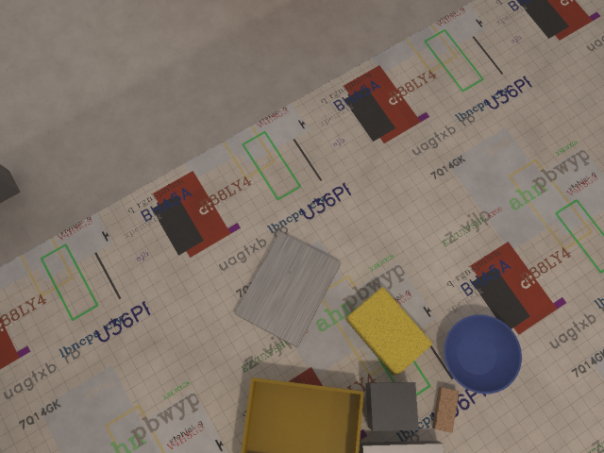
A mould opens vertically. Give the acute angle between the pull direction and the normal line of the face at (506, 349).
48 degrees
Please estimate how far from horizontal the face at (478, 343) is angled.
0 degrees
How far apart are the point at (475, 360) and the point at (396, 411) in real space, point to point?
155 millimetres
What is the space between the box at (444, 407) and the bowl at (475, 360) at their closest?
12 millimetres
